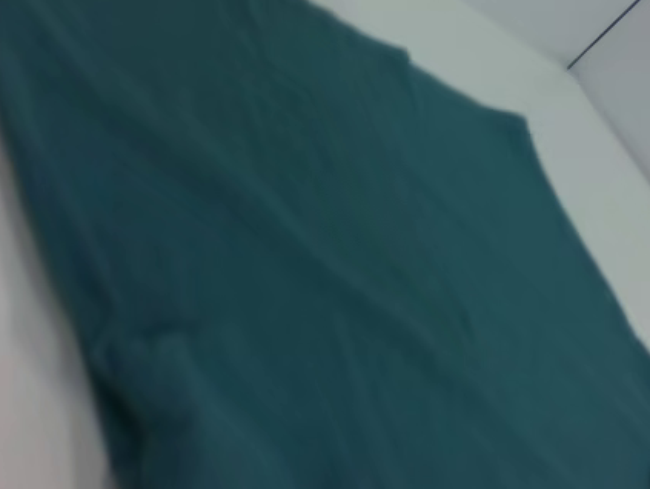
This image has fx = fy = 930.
distance camera to the point at 0,203:
0.35 meters
more distant: the point at 518,426 or the point at 640,317:
the point at 640,317
the point at 292,125 or the point at 593,179 farther away:
the point at 593,179
the point at 223,62 range from camera:
0.57 meters
distance between the point at 223,62 and the point at 623,171:
0.66 meters
the point at 623,171 distance from lens:
1.09 meters
